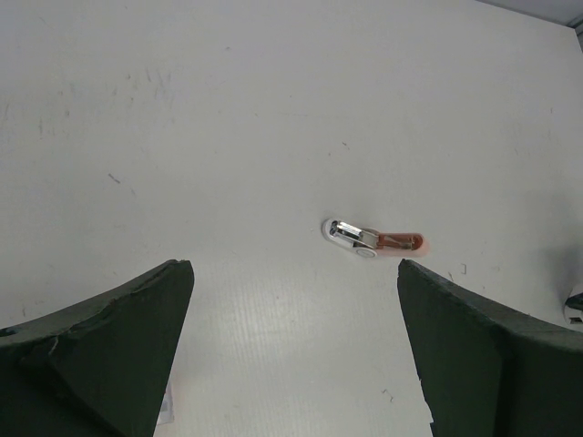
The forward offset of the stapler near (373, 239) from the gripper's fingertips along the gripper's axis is 15.8 cm.
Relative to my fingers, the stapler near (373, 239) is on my right.
